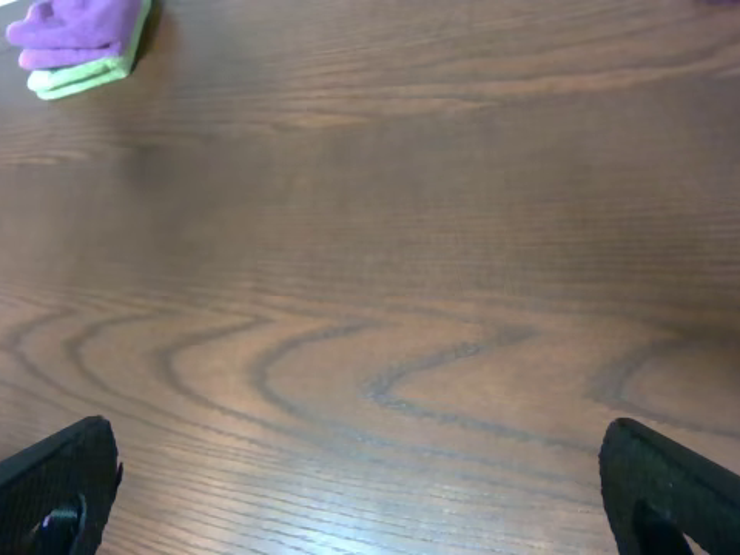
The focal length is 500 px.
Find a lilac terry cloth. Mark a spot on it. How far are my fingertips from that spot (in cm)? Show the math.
Where the fingertips would meet: pixel (350, 458), depth ≈ 9.5 cm
Lilac terry cloth: pixel (67, 23), depth ≈ 57.2 cm
Ahead = object depth - fingertip depth = 57.2 - 9.5 = 47.7 cm
Right of the fingertips ≈ -32.9 cm
Down from the fingertips ≈ -32.5 cm
Total distance = √(ahead² + right² + down²) = √(47.7² + (-32.9)² + (-32.5)²) = 66.4 cm
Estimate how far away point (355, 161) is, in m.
0.415
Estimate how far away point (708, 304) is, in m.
0.279
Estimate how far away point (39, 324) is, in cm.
49.0
